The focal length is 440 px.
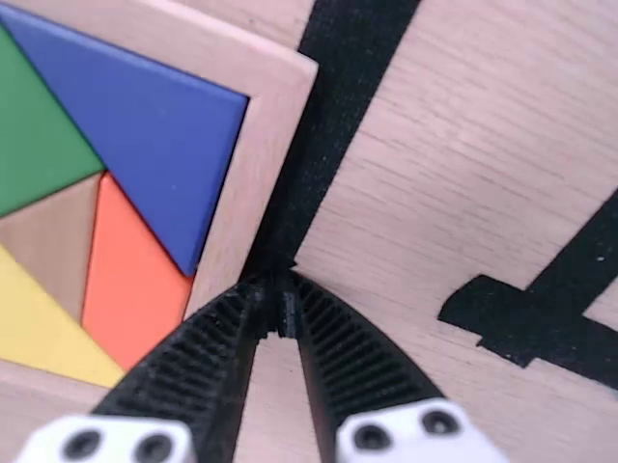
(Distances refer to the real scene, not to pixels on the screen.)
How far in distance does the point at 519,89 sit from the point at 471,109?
0.033 feet

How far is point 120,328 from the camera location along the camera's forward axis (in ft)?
0.398

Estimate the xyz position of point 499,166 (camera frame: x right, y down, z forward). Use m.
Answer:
(0.045, -0.013, 0.100)

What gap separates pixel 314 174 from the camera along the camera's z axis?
10.3 cm

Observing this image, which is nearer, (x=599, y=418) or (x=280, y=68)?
(x=280, y=68)

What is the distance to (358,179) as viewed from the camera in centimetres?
10.4

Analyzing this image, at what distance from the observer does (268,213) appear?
0.109 meters

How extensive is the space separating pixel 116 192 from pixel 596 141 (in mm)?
106

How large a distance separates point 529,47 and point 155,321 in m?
0.110

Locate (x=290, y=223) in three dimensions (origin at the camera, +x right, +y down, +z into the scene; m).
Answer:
(-0.003, 0.000, 0.110)

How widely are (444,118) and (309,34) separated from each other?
0.034 meters

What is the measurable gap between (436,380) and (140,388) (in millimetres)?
93

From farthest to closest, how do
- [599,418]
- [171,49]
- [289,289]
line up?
[599,418], [289,289], [171,49]

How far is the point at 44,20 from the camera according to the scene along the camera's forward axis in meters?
0.080

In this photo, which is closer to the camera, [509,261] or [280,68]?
[280,68]

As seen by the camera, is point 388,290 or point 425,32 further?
point 388,290

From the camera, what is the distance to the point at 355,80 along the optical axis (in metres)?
0.092

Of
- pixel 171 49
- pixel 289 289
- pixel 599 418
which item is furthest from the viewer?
pixel 599 418

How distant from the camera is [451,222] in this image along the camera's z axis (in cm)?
10.8

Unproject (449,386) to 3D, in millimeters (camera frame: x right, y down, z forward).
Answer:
(46, 51, 139)

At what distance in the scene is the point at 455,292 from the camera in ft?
0.391

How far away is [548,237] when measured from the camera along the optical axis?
0.358 feet

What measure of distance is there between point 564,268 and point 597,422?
69 mm
